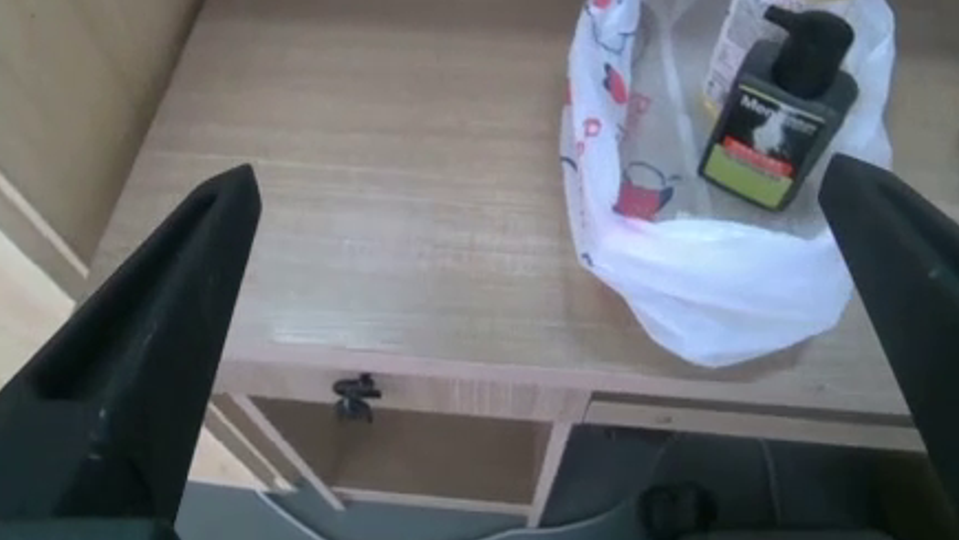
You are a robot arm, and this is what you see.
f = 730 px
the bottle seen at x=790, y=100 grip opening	6.2 centimetres
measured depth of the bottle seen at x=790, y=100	39.7 centimetres
